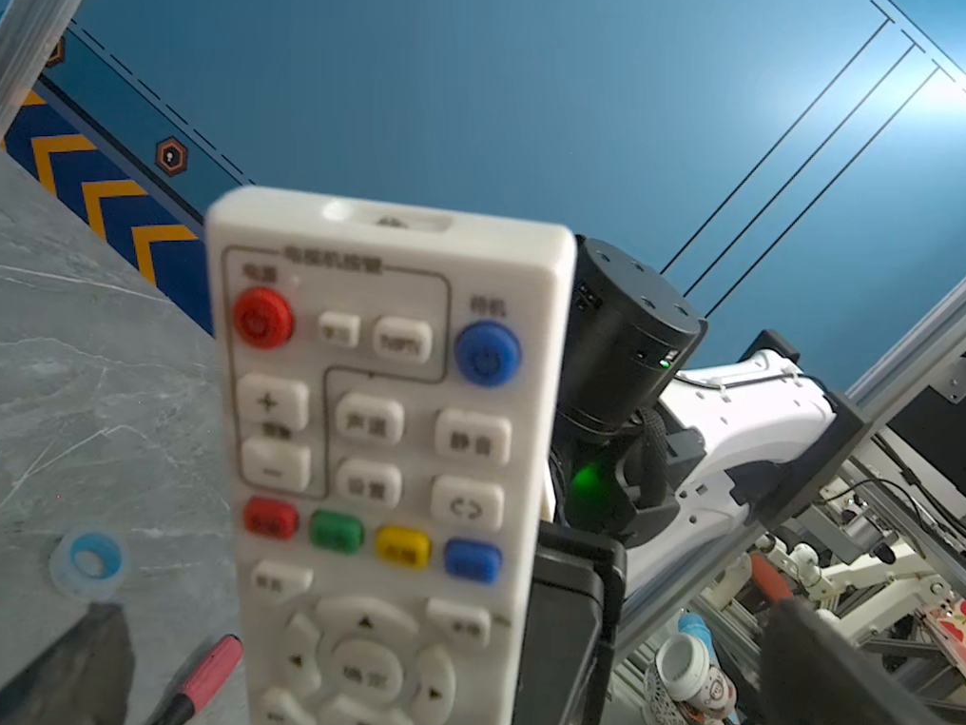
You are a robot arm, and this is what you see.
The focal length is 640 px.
How far should the hand move laterally to line up with the screwdriver at (212,676) in centimetres?
16.0 cm to the left
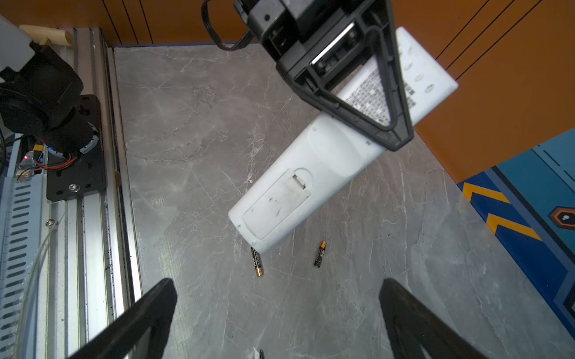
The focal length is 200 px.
How far should the hand move laterally to line up with the printed grey label at (370,93) in centimetres?
5.9 cm to the right
